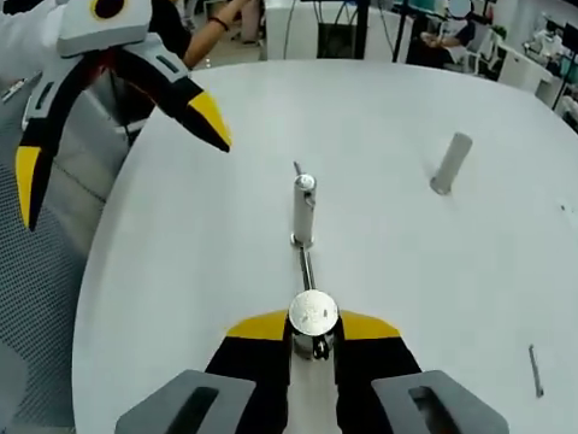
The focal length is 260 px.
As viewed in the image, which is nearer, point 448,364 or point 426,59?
point 448,364

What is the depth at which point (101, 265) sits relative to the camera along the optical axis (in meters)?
0.18

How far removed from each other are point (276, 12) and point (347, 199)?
2.04m

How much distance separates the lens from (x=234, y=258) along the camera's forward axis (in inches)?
7.55

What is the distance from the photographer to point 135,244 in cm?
19.9

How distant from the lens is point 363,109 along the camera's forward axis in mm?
335

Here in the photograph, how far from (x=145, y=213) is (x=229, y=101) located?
22.3cm

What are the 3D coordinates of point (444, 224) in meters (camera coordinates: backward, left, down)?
(-0.205, -0.143, 0.009)

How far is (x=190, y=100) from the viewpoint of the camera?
16.2 cm

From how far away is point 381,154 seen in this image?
26.8 cm

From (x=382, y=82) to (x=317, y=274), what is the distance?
15.68 inches

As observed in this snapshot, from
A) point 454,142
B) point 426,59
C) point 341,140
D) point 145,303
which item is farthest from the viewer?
point 426,59

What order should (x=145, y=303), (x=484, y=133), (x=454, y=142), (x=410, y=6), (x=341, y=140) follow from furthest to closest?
(x=410, y=6) → (x=484, y=133) → (x=341, y=140) → (x=454, y=142) → (x=145, y=303)

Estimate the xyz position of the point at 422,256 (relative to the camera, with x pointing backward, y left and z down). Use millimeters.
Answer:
(-187, -107, 33)

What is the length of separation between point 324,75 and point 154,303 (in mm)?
446

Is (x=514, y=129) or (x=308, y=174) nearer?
(x=308, y=174)

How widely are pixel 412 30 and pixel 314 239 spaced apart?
2284mm

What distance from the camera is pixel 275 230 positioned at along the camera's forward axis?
20.7 cm

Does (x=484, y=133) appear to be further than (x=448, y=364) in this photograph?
Yes

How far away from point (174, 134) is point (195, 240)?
180 mm

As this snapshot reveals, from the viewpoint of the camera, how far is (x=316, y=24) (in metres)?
1.54

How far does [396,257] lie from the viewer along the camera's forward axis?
188 millimetres

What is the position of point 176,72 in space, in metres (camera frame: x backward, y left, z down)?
(-0.163, 0.089, -0.110)
